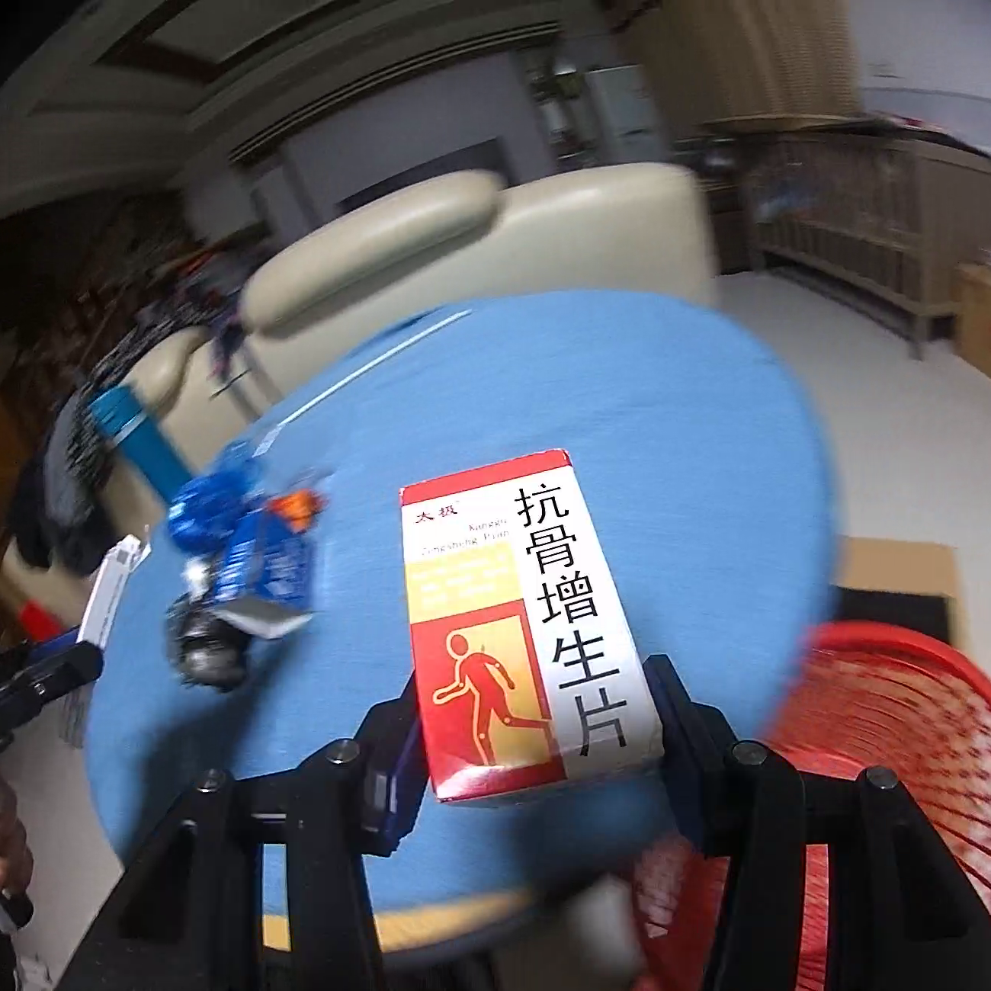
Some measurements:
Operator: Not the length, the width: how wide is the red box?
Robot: I'd put it at 43mm.
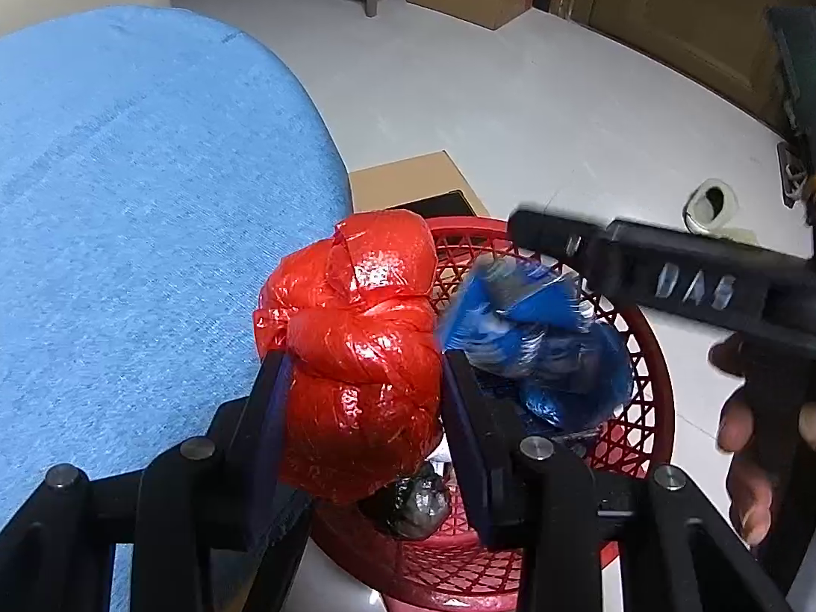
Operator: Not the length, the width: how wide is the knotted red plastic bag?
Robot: I'd put it at 36mm.
